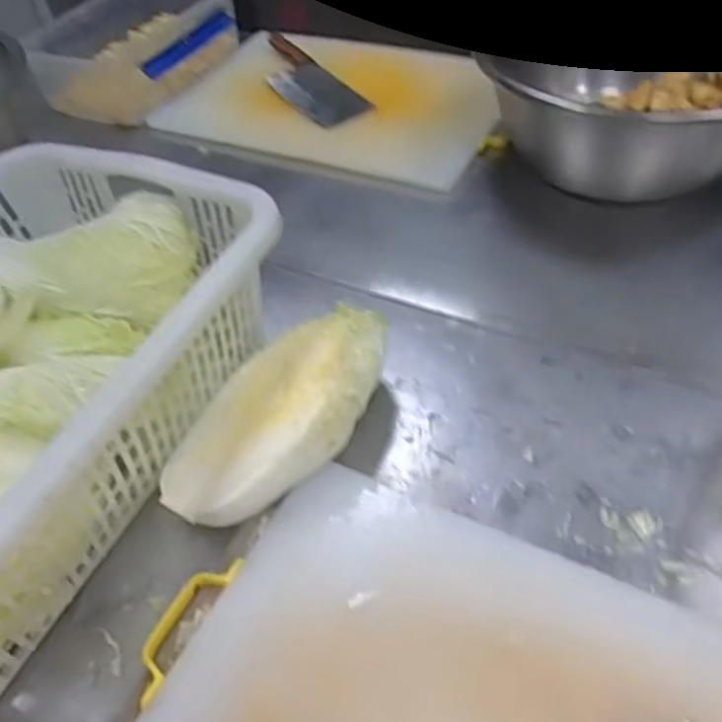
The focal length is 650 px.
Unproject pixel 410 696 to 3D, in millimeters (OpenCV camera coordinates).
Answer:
(36, 245, 474)

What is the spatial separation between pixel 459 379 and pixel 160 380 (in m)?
0.300

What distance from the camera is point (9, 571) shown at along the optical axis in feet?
1.475

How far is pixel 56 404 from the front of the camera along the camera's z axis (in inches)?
21.19

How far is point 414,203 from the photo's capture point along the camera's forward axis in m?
0.891

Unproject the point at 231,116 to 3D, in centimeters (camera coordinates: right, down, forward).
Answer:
(-20.8, -39.2, 104.4)

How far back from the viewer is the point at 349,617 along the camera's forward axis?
1.639ft

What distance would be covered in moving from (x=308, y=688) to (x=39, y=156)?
618mm

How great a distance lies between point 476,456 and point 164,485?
28.6cm

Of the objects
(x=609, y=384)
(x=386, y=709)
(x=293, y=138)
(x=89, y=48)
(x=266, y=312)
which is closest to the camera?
(x=386, y=709)

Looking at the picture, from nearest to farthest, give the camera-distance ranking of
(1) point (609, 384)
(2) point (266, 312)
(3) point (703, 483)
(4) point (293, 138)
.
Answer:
(3) point (703, 483) < (1) point (609, 384) < (2) point (266, 312) < (4) point (293, 138)

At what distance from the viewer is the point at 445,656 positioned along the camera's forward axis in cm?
49.1

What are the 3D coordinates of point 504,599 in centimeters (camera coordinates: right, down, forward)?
(11.4, 18.9, 51.8)

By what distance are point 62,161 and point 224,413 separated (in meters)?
0.330

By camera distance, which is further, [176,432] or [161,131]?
[161,131]

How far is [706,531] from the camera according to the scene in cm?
54.1

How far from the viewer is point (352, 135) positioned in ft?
3.280

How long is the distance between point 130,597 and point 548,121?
2.391 ft

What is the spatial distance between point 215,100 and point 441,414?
0.736 m

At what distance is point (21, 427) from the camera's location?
536 millimetres

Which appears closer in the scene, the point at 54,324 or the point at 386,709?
the point at 386,709

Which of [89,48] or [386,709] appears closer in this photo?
[386,709]

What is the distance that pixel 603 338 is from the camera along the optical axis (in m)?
0.718
